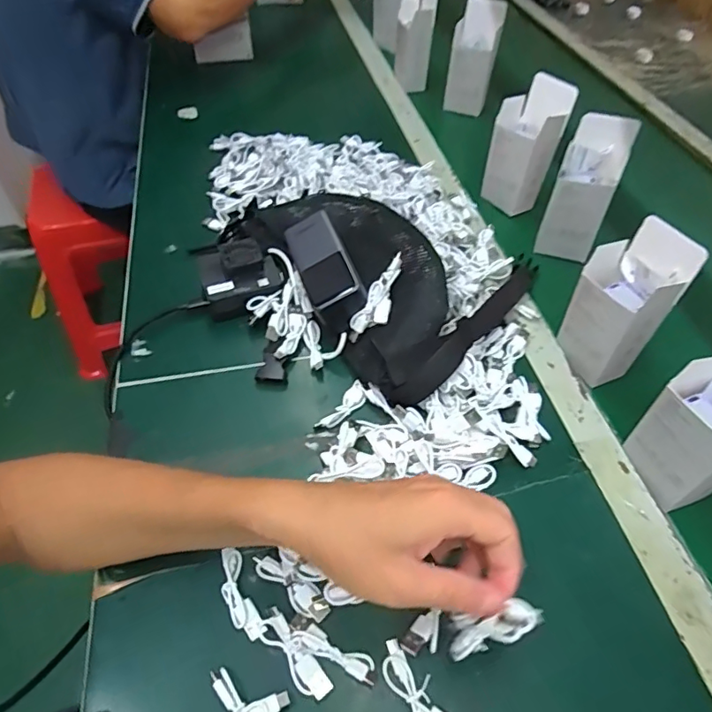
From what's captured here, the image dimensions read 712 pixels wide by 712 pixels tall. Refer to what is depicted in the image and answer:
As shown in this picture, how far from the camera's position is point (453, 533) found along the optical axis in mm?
294

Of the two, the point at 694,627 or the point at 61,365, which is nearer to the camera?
the point at 694,627

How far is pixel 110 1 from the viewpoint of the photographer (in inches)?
30.13

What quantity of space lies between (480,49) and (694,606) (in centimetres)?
76.4

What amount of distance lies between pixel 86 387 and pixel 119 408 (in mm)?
1080

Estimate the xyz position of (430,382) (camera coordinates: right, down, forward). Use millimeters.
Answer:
(66, 23, 453)

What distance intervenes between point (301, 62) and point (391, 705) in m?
1.102

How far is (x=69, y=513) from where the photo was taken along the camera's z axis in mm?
340

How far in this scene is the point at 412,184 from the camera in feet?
2.199

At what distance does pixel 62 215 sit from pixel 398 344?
35.67 inches

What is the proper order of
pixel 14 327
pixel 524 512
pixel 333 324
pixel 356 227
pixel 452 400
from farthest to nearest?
pixel 14 327 > pixel 356 227 > pixel 333 324 > pixel 452 400 > pixel 524 512

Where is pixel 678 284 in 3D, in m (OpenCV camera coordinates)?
(0.264, -0.058, 0.421)

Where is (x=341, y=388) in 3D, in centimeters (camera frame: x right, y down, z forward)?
(-1.4, 3.1, 49.5)

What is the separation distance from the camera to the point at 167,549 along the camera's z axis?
35.3 cm

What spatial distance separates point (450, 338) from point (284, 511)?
9.18 inches

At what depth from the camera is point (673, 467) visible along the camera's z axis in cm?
40.4

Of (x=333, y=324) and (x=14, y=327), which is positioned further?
(x=14, y=327)

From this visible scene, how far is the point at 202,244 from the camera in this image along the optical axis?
2.012 ft

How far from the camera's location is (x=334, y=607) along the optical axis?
1.193 feet

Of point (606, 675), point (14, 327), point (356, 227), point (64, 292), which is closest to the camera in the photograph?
point (606, 675)

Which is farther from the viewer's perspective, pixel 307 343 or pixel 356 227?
pixel 356 227

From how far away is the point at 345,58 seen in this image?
108.7 cm

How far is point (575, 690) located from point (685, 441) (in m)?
0.194
